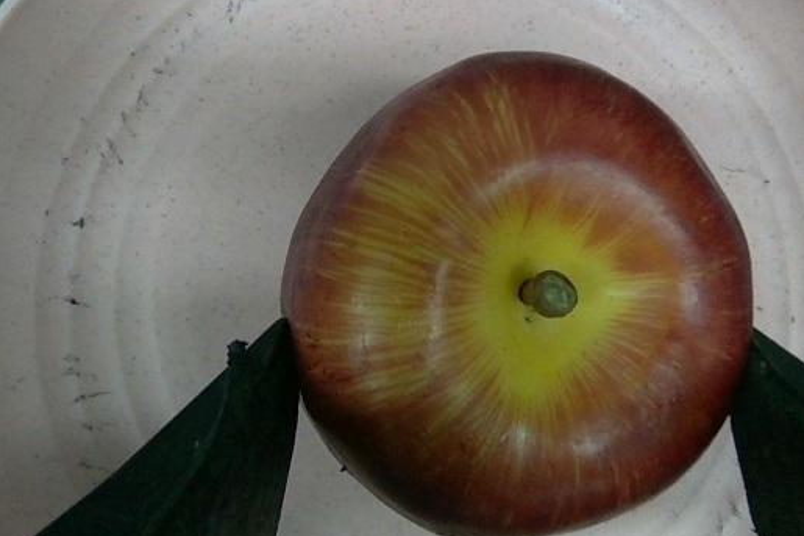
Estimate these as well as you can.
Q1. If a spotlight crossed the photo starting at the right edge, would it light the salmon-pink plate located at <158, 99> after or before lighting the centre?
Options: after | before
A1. after

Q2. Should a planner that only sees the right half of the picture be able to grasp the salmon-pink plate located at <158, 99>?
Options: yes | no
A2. no

